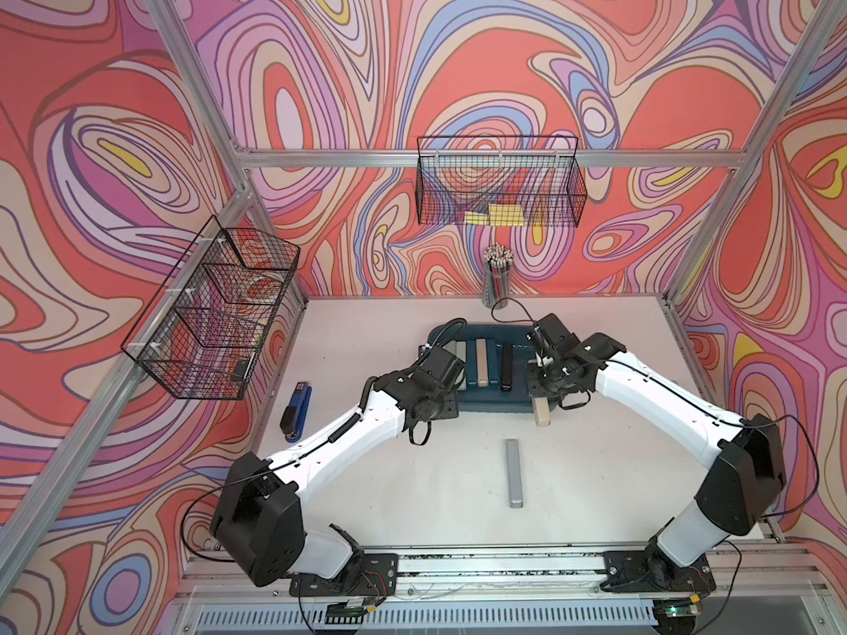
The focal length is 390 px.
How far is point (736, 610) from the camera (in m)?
0.702
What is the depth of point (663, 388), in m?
0.516
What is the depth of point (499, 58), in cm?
78.6
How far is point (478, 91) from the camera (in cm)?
83.7
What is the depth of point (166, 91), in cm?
72.5
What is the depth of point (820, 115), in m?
0.740
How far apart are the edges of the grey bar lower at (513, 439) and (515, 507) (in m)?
0.141
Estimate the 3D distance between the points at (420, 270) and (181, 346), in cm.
64.5
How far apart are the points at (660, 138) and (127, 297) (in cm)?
112.0
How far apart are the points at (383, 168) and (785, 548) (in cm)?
121.4
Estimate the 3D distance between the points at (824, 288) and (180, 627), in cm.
133.5
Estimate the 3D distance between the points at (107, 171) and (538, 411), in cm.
84.2
